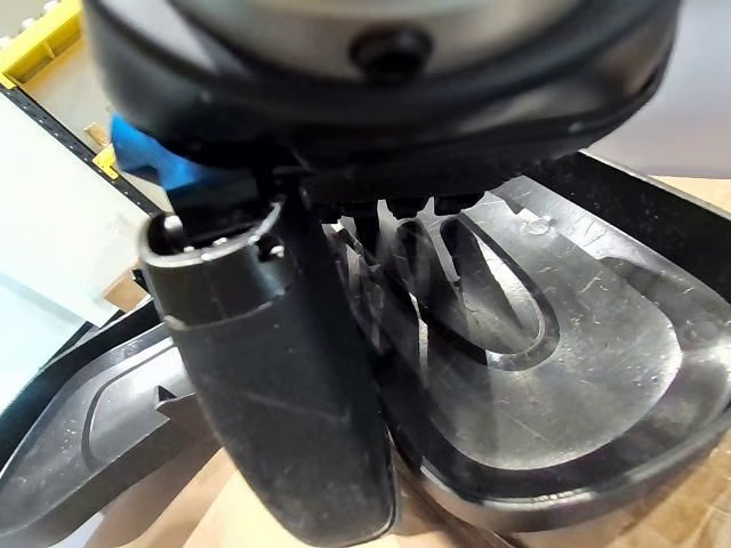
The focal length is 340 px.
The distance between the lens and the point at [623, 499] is 8.6 cm.
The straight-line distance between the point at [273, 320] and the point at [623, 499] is 9.7 cm.
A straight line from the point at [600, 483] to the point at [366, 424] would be 6.0 cm long.
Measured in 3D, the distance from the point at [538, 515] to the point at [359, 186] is 9.0 cm.
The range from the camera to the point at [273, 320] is 6.5 cm.
